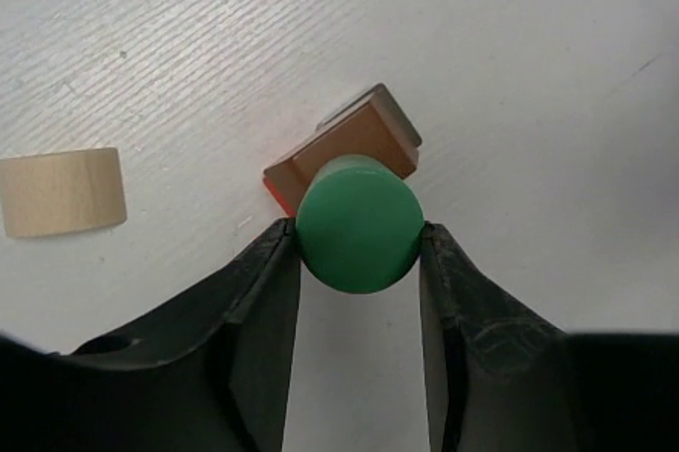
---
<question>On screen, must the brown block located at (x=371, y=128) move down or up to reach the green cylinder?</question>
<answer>down</answer>
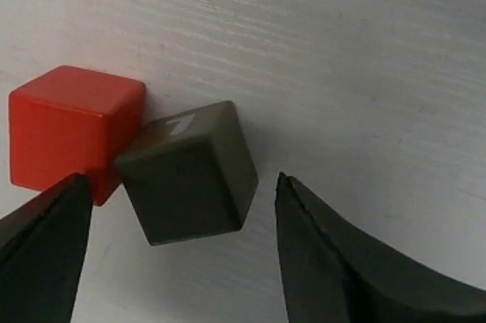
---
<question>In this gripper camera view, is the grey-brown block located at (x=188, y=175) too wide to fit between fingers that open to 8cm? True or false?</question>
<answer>false</answer>
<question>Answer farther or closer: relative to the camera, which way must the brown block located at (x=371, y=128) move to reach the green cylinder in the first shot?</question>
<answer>closer</answer>
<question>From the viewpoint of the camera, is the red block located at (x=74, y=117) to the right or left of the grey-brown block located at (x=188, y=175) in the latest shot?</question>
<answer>left</answer>
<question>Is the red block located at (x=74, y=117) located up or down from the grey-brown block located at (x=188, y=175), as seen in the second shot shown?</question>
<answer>up</answer>
